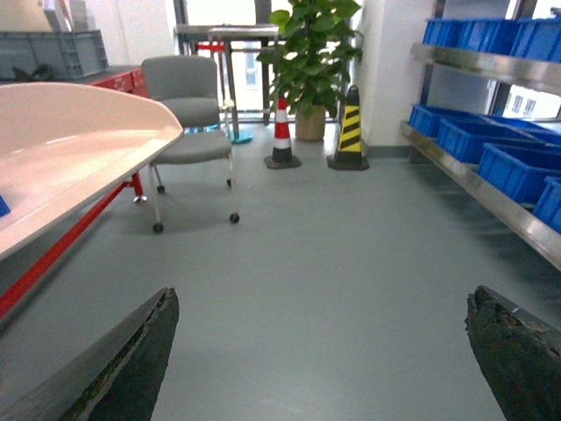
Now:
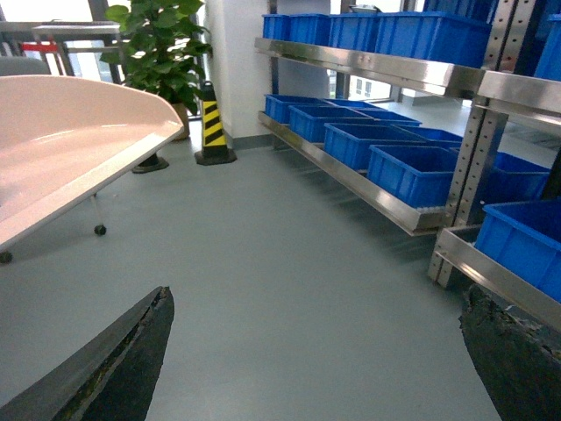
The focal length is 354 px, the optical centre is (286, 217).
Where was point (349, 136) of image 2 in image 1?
[516, 162]
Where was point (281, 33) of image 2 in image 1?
[447, 40]
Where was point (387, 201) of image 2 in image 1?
[559, 247]
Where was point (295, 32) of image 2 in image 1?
[466, 38]
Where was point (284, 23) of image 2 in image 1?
[452, 28]
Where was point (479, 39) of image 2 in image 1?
out of view
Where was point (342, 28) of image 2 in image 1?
[533, 35]
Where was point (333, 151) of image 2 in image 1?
[490, 175]
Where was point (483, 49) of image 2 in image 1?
out of view
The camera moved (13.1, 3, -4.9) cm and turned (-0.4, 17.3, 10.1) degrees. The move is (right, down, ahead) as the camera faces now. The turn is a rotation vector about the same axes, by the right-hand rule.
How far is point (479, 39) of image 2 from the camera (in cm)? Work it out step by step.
Same point in image 1: out of view, so can't triangulate
Estimated depth ≈ 125.0 cm
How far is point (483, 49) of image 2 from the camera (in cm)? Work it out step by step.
Same point in image 1: out of view, so can't triangulate
Estimated depth ≈ 127.5 cm
